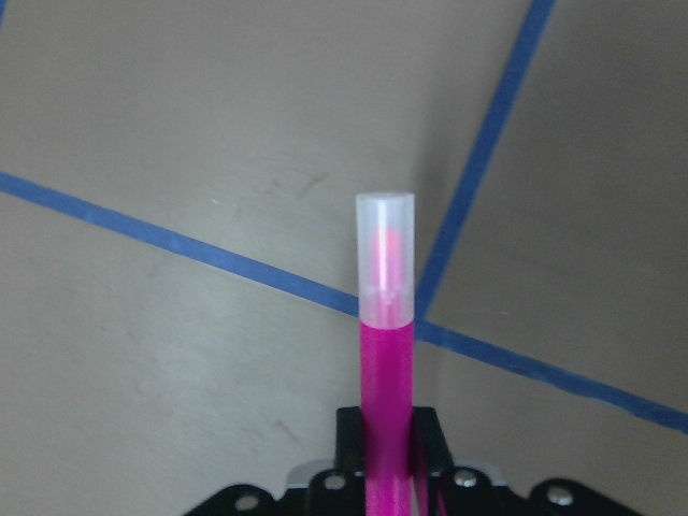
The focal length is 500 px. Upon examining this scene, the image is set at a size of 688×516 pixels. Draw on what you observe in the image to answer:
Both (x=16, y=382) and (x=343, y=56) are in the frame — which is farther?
(x=16, y=382)

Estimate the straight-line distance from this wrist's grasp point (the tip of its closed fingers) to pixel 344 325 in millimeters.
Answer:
96

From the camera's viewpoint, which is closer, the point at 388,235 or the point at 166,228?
the point at 388,235

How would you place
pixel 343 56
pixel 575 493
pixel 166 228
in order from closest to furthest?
pixel 575 493 → pixel 343 56 → pixel 166 228

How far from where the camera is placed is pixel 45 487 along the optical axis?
11.06 inches

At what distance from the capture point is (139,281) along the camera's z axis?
0.840 ft

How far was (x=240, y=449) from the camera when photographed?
26.8 centimetres

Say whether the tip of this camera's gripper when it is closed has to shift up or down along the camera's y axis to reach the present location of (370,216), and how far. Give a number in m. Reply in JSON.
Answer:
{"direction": "up", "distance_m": 0.070}

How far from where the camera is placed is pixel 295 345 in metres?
0.256

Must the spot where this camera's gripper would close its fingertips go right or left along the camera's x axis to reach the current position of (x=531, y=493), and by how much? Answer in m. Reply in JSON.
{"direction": "right", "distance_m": 0.026}

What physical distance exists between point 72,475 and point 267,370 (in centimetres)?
13.1

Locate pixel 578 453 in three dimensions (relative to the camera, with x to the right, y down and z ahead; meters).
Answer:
(0.120, 0.100, 0.257)

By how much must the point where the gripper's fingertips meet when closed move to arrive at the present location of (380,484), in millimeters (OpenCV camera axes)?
(-5, -7, -49)

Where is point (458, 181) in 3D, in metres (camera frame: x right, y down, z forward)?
(0.053, -0.038, 0.237)

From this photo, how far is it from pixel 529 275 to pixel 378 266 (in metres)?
0.130

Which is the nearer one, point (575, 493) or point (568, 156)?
point (575, 493)

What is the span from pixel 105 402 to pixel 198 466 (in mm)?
61

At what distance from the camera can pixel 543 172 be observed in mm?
234

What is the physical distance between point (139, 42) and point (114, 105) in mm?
32

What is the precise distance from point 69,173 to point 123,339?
0.088 metres

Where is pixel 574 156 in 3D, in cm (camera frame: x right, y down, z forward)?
(10.6, -4.8, 23.2)

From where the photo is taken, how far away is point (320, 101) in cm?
23.5

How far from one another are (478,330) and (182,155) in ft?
0.558

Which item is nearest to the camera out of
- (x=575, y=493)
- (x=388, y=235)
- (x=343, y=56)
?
(x=575, y=493)

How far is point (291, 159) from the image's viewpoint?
0.241 m

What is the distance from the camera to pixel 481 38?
0.225m

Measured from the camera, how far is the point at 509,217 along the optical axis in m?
0.238
